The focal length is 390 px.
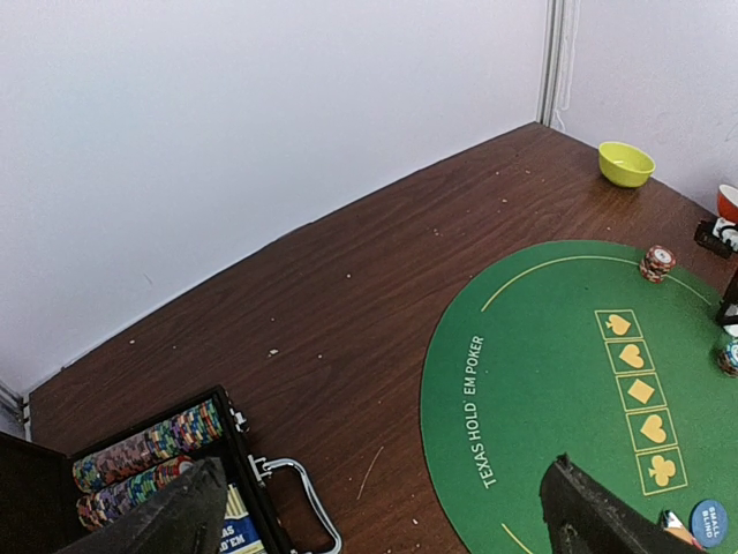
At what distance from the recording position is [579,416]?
333mm

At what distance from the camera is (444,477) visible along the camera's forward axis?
31.1 centimetres

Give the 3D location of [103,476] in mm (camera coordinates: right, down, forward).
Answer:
(-270, 184, 282)

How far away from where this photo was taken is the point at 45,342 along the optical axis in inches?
15.83

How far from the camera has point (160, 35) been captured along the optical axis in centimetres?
31.5

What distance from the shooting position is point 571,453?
1.014 feet

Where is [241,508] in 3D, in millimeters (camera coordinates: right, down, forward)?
(-116, 186, 276)

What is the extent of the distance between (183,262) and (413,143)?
41.4 cm

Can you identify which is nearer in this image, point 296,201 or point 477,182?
point 296,201

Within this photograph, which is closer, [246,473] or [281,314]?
[246,473]

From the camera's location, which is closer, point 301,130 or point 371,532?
point 371,532

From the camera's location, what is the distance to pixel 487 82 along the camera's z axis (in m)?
0.651

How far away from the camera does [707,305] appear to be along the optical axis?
40.1 cm

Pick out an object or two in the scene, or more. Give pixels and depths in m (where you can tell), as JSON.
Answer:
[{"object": "yellow bowl", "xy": [626, 163]}, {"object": "chip case", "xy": [150, 461], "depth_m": 0.300}]

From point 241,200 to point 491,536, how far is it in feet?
1.606

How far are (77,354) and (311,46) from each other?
1.776ft

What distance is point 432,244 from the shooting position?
523 mm

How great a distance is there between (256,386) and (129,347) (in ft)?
0.676
